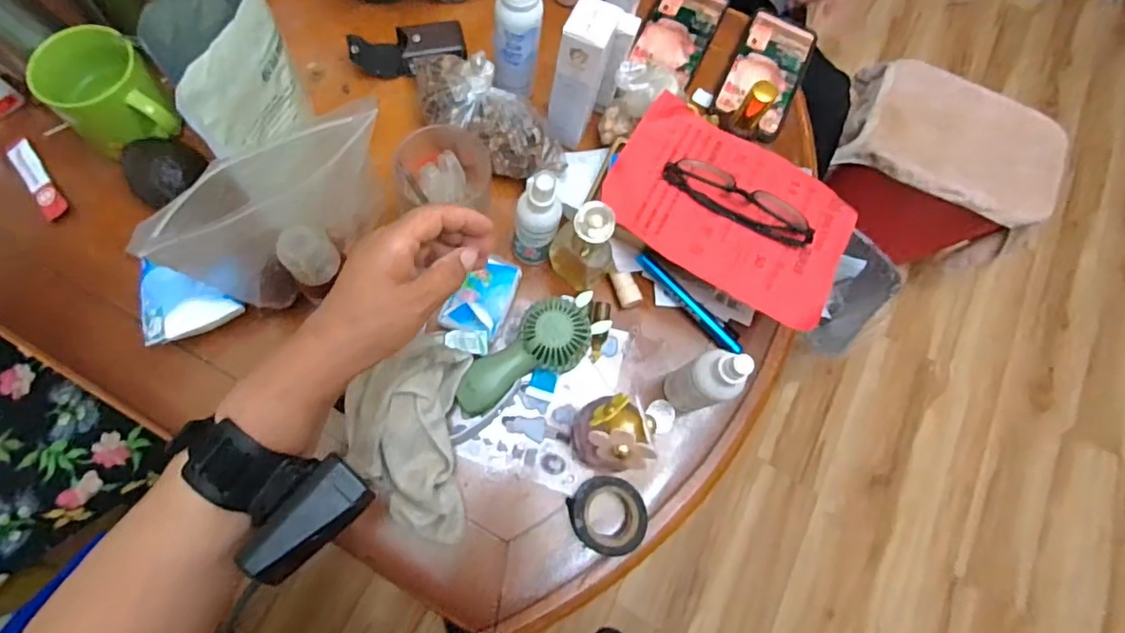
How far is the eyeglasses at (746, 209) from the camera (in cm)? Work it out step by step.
Edge pixels: (664, 165), (813, 238)
True span ≈ 14.5 cm
Span in the image = √((813 - 664)² + (238 - 165)²) = 166 px
Focal length ≈ 570 px
Depth = focal length × true span / span in the image = 570 × 14.5 / 166 = 49.8 cm
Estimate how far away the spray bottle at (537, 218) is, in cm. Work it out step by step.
Edge pixels: (545, 170), (530, 265)
True span ≈ 8.4 cm
Span in the image = √((545 - 530)² + (265 - 170)²) = 96 px
Depth = focal length × true span / span in the image = 570 × 8.4 / 96 = 49.9 cm
